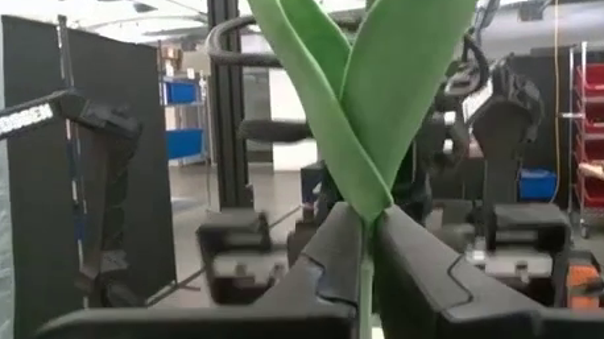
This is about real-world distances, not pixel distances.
The direct distance between point <350, 100> and point <537, 174> works out to 4.282m.
Of point <342, 147> and point <310, 269>, the camera is farther from point <342, 147>.
Point <537, 174> is at a depth of 3.793m.
From the viewpoint of this photo, point <58, 73> is 2.204m away.
